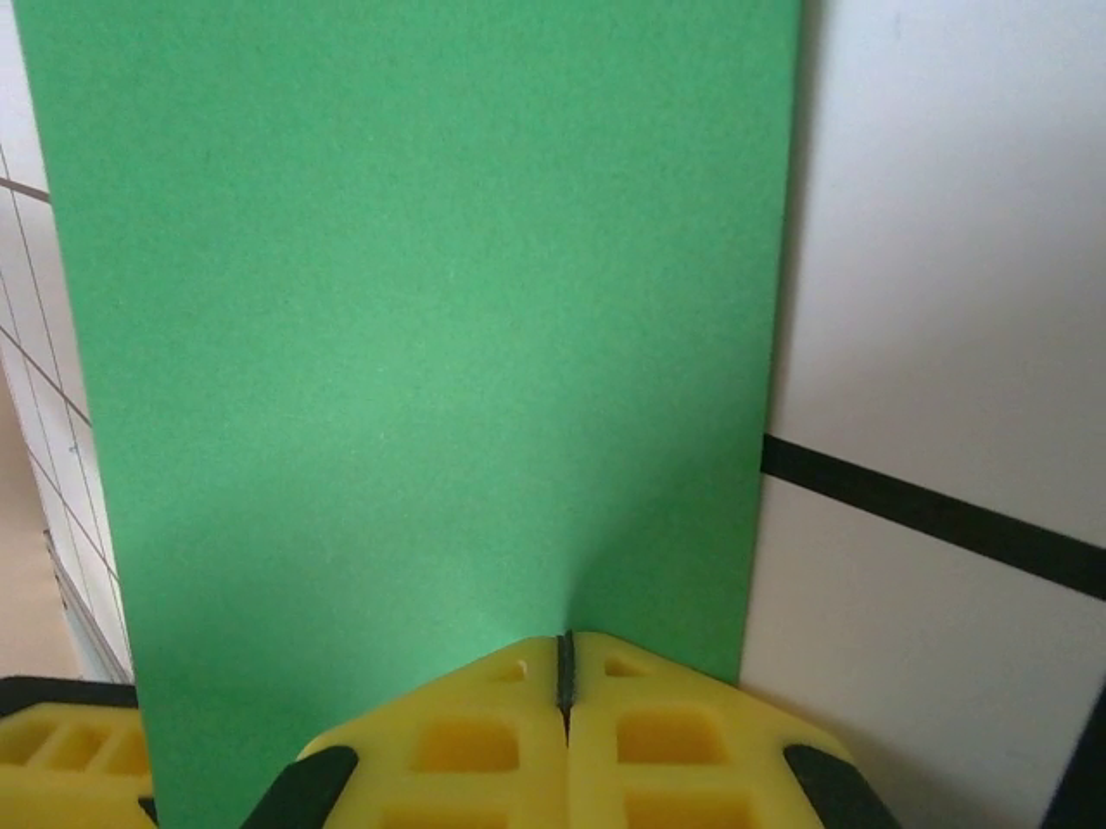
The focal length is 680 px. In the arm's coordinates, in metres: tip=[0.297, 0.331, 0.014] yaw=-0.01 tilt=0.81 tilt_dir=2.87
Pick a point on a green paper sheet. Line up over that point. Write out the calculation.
Green paper sheet: pixel (420, 266)
Going straight down, the gripper lands at: (584, 662)
Error right in the picture ≈ -0.012 m
Error up in the picture ≈ 0.055 m
Picture right, in the arm's axes = (cos(yaw), sin(yaw)) = (cos(-0.01), sin(-0.01)) = (1.000, -0.010)
Picture up, in the arm's axes = (-sin(yaw), cos(yaw)) = (0.010, 1.000)
Move = error right · picture right + error up · picture up = -0.012 · (1.000, -0.010) + 0.055 · (0.010, 1.000) = (-0.011, 0.055) m
New position = tip + move = (0.297, 0.331) + (-0.011, 0.055) = (0.286, 0.386) m
Length of the move = √((-0.011)² + 0.055²) = 0.056 m
Already lined up (within 0.02 m)? 0.056 ≥ 0.02, so no
